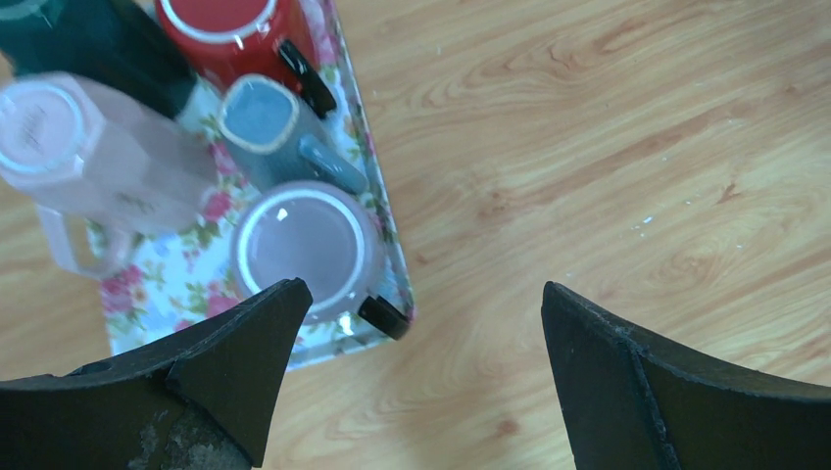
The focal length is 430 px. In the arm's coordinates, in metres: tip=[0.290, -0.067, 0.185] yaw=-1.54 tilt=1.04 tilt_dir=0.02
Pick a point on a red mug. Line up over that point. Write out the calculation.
Red mug: pixel (229, 34)
Going straight down, the gripper lands at: (414, 296)
Gap right in the picture ≈ -0.112 m
Gap up in the picture ≈ 0.150 m
Picture right, in the arm's axes = (cos(yaw), sin(yaw)) = (cos(-1.54), sin(-1.54)) = (0.031, -1.000)
Picture up, in the arm's axes = (-sin(yaw), cos(yaw)) = (1.000, 0.031)
Move = gap right · picture right + gap up · picture up = -0.112 · (0.031, -1.000) + 0.150 · (1.000, 0.031) = (0.147, 0.117) m
New position = tip + move = (0.290, -0.067) + (0.147, 0.117) = (0.437, 0.050) m
Distance to move = √(0.147² + 0.117²) = 0.188 m
Lined up already (within 0.02 m)? 0.188 ≥ 0.02, so no
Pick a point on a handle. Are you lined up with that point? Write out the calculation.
Handle: pixel (327, 162)
Going straight down, the gripper lands at: (414, 296)
Gap right in the picture ≈ -0.056 m
Gap up in the picture ≈ 0.081 m
Picture right, in the arm's axes = (cos(yaw), sin(yaw)) = (cos(-1.54), sin(-1.54)) = (0.031, -1.000)
Picture up, in the arm's axes = (-sin(yaw), cos(yaw)) = (1.000, 0.031)
Move = gap right · picture right + gap up · picture up = -0.056 · (0.031, -1.000) + 0.081 · (1.000, 0.031) = (0.079, 0.059) m
New position = tip + move = (0.290, -0.067) + (0.079, 0.059) = (0.369, -0.008) m
Distance to move = √(0.079² + 0.059²) = 0.099 m
Lined up (within 0.02 m)? 0.099 ≥ 0.02, so no
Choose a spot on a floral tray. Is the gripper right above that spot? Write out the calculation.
Floral tray: pixel (171, 289)
Going straight down, the gripper lands at: (414, 296)
Gap right in the picture ≈ -0.180 m
Gap up in the picture ≈ 0.003 m
Picture right, in the arm's axes = (cos(yaw), sin(yaw)) = (cos(-1.54), sin(-1.54)) = (0.031, -1.000)
Picture up, in the arm's axes = (-sin(yaw), cos(yaw)) = (1.000, 0.031)
Move = gap right · picture right + gap up · picture up = -0.180 · (0.031, -1.000) + 0.003 · (1.000, 0.031) = (-0.003, 0.180) m
New position = tip + move = (0.290, -0.067) + (-0.003, 0.180) = (0.287, 0.113) m
Distance to move = √((-0.003)² + 0.180²) = 0.180 m
Lined up (within 0.02 m)? 0.180 ≥ 0.02, so no
